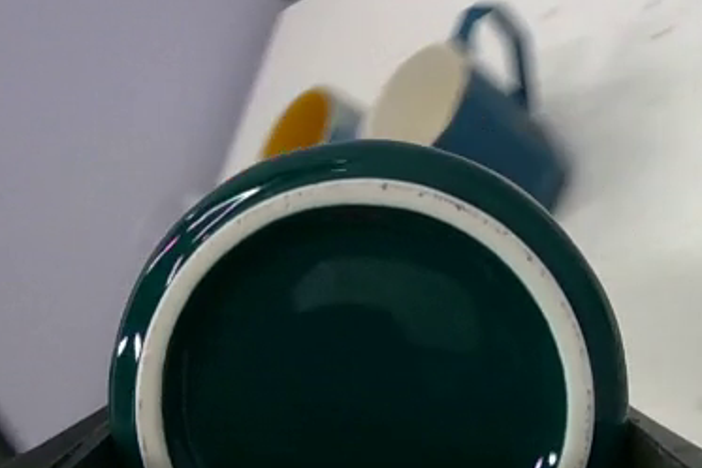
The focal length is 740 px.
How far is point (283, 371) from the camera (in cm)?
11.1
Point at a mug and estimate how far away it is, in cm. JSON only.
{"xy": [367, 365], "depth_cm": 11.1}
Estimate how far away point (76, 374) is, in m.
0.833
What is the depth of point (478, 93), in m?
0.402
